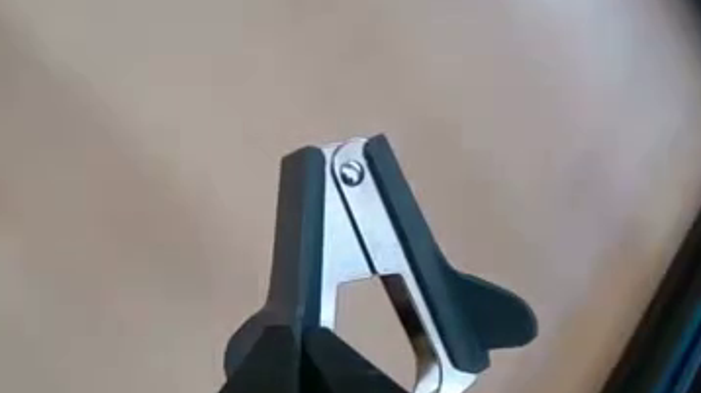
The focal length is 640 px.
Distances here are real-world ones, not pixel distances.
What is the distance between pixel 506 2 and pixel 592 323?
0.142 metres

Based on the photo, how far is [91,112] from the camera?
0.559 feet

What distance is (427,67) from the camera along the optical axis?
0.245 meters

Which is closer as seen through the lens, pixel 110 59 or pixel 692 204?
pixel 110 59

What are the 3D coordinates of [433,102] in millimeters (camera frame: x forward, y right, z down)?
(246, 29, -34)

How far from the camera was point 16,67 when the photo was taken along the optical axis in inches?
6.27

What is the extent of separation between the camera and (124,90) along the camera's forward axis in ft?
0.579

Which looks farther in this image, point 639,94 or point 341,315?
point 639,94

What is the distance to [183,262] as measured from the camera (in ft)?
0.605

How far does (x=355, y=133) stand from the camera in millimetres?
224

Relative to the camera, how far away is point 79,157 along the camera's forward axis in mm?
168

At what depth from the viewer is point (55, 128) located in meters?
0.165

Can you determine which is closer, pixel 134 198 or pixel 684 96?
pixel 134 198

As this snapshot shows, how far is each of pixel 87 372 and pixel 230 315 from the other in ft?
0.153

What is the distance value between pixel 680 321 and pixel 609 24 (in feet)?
0.455

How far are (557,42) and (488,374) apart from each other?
0.140 m

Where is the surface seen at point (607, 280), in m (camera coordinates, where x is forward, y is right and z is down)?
(0.304, 0.113, 0.038)
